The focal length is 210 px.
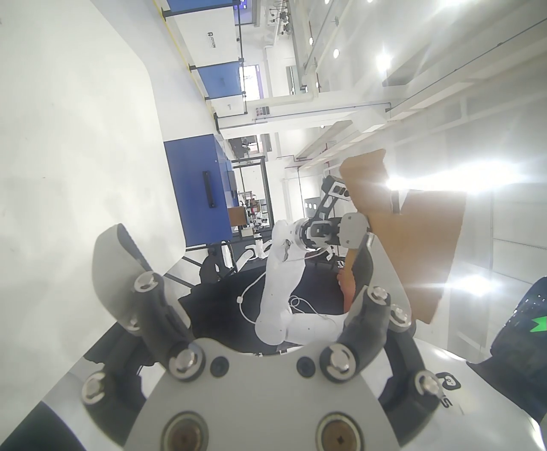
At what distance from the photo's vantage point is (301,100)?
578.5cm

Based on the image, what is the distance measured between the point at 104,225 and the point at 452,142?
6179mm

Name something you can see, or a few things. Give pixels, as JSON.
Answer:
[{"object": "carton", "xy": [420, 238]}]

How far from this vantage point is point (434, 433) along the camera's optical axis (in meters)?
0.231

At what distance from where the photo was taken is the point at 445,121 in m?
4.325

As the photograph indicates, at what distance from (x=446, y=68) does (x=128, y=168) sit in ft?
19.992

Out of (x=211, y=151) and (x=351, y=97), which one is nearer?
(x=211, y=151)

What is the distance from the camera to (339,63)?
546.0 cm

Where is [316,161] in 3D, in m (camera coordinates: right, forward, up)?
(1.926, 7.730, 2.422)

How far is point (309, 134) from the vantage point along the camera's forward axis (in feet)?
24.373

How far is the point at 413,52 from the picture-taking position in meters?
3.918

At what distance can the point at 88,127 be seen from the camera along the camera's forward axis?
0.328m

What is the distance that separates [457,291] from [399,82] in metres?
5.325

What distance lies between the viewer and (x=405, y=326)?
7.7cm

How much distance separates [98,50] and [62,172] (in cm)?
29.9

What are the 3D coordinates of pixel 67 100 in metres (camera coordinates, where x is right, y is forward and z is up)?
(-0.303, 0.286, 0.191)

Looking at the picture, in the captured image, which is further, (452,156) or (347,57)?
(347,57)

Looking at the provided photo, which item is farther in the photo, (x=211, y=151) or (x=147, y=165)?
(x=211, y=151)
